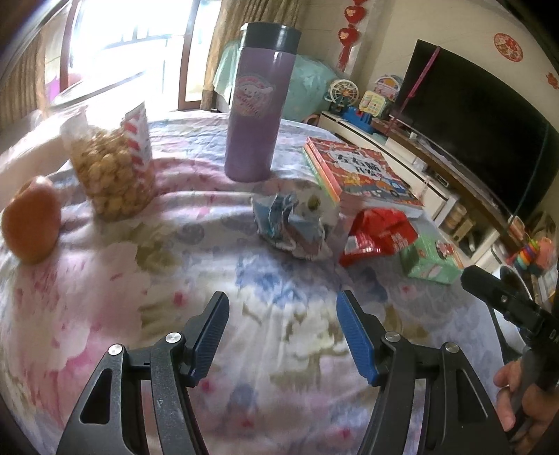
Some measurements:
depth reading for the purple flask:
7 inches.
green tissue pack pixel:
<432, 261>
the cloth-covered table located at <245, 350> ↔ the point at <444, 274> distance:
9 inches.
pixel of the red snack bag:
<379, 235>
